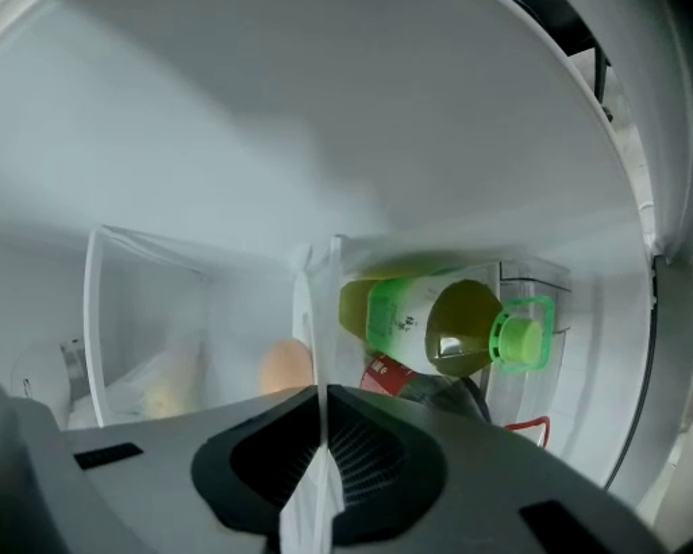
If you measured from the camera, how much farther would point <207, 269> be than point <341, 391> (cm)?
19.2cm
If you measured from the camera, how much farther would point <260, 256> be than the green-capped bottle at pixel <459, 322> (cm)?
6.9cm
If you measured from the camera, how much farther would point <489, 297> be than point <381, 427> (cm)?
8.7cm
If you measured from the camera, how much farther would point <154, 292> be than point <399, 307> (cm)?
11.7cm
